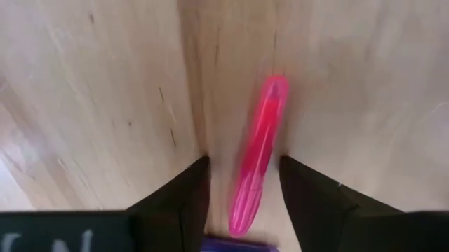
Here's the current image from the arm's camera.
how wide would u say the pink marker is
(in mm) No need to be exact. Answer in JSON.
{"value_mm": 11}
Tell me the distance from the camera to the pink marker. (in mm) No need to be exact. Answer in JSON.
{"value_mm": 94}
